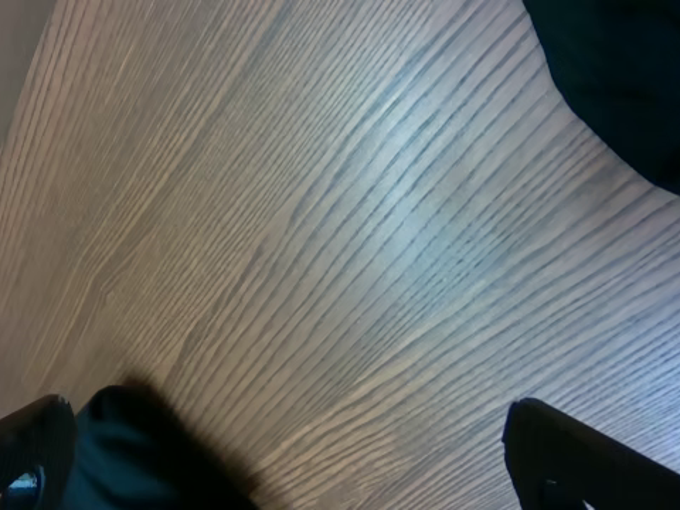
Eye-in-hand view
Depth aside, aligning with the dark fabric at pixel column 143, row 468 needs a move of 5 in to the left and 10 in down.
From the viewpoint of this photo, the dark fabric at pixel column 143, row 468 is 15 in away.
